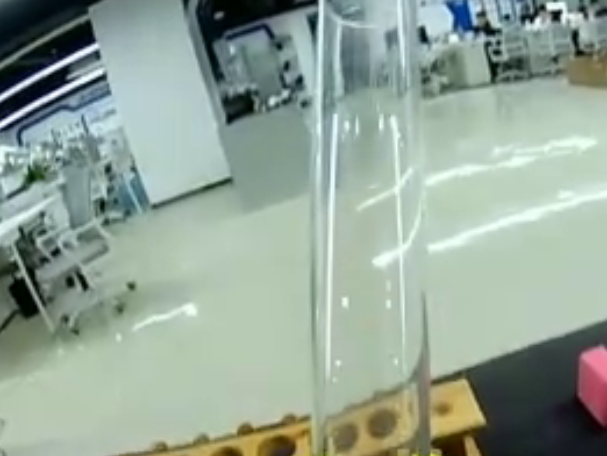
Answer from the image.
### what is the distance from camera to the point at column 270, row 212 minus the distance to the point at column 159, row 343
Roughly is fine.
1.5 metres

### what is the distance from camera to the point at column 543, row 80 minus the distance to the point at column 147, row 408
Roughly is fine.
3.9 metres

### what is the distance from camera to the point at column 282, row 133 minus the distance to the point at column 154, row 317
Roughly is fine.
1.1 metres

### Tell me the distance from the viewpoint to the point at column 289, row 285. Roughly is fine.
2.6 metres

### From the point at column 159, row 343, how far is the point at column 147, row 408? Roughly is fine.
0.5 metres

### Please compute the straight-line distance between the point at column 543, row 80 and the point at column 270, row 212. Roughly is fine.
4.3 metres

